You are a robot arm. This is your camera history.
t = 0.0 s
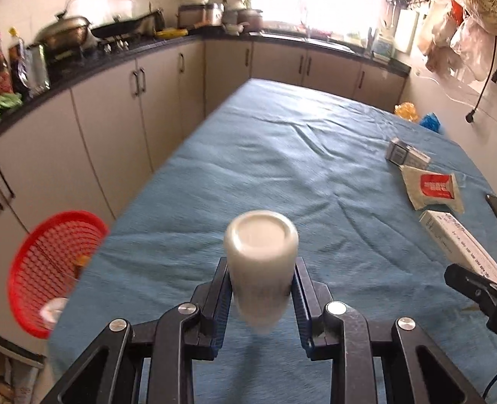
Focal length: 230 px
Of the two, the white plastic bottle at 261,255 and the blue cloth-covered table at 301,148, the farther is the blue cloth-covered table.
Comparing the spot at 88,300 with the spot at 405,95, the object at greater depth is the spot at 405,95.
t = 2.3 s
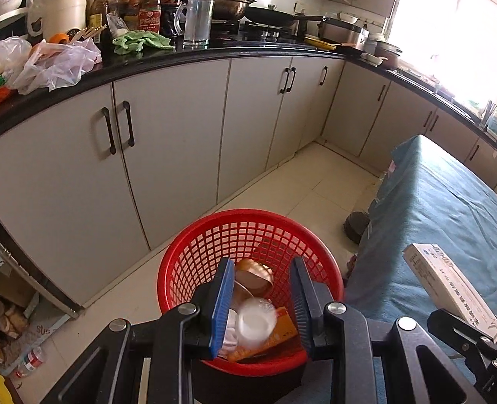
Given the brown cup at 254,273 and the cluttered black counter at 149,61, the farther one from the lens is the cluttered black counter.
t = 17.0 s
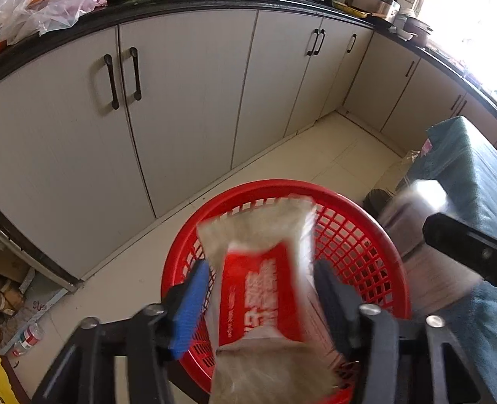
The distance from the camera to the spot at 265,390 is 6.8 cm.
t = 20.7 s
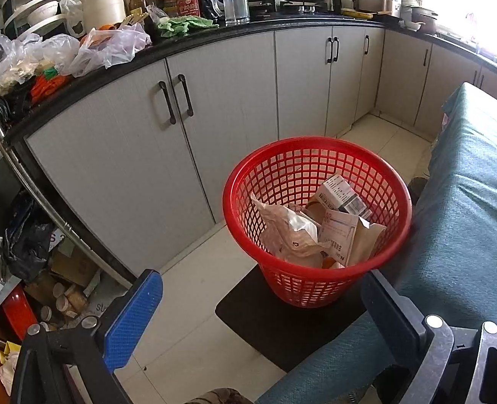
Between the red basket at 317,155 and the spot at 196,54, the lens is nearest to the red basket at 317,155.
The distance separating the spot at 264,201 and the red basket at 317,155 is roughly 9.9 cm.
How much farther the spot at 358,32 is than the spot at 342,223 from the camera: 67.8 cm.
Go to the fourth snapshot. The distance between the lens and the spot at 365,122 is 149.4 cm.
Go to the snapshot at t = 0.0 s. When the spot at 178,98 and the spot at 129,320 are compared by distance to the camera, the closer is the spot at 129,320.
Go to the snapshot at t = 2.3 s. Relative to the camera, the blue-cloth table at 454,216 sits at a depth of 27.4 cm.
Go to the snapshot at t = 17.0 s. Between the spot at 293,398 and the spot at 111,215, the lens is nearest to the spot at 293,398.
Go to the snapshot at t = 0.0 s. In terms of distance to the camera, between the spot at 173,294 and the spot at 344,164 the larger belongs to the spot at 344,164.
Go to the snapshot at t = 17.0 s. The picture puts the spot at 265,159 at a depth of 117.1 cm.
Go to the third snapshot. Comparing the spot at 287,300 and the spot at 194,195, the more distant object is the spot at 194,195.
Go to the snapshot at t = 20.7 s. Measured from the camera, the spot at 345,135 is 140.4 cm away.
